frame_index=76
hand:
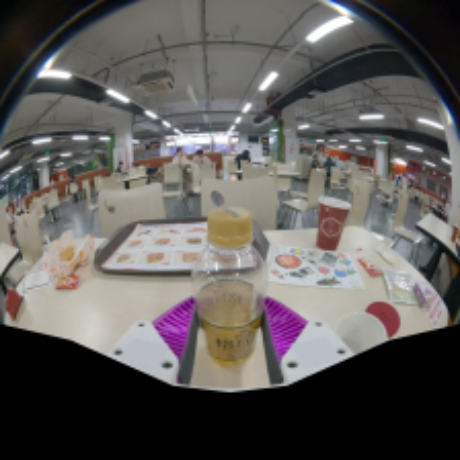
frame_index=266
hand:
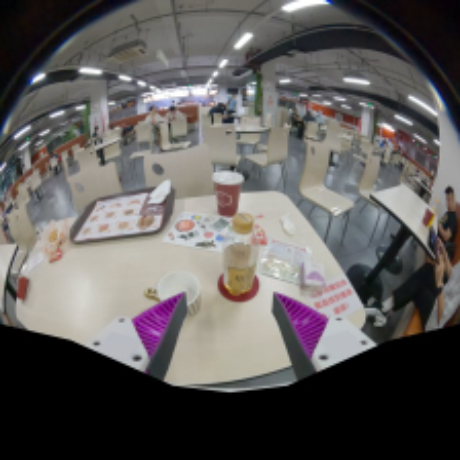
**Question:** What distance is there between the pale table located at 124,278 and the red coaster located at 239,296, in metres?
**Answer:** ~0.28 meters

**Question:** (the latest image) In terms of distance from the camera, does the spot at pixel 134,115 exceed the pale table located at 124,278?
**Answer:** yes

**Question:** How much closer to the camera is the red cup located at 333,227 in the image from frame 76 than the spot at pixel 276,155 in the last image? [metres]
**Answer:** 1.42 meters

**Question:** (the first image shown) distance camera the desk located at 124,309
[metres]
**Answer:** ~0.24 meters

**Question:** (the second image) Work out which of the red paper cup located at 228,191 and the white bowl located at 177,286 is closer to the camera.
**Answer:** the white bowl

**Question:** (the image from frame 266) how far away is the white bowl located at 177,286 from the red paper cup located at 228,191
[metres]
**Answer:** ~0.29 meters

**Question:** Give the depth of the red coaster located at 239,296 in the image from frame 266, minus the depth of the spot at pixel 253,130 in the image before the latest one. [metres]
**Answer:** -6.71 meters

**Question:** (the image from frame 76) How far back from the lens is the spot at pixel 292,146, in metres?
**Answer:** ~5.94 meters

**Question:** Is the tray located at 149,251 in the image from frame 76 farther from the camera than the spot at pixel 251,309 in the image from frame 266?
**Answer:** yes

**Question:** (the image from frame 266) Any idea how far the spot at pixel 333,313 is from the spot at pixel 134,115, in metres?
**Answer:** ~7.22 meters

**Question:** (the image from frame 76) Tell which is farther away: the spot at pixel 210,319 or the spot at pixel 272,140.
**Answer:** the spot at pixel 272,140

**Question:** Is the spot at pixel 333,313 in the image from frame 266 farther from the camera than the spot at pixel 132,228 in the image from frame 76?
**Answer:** no

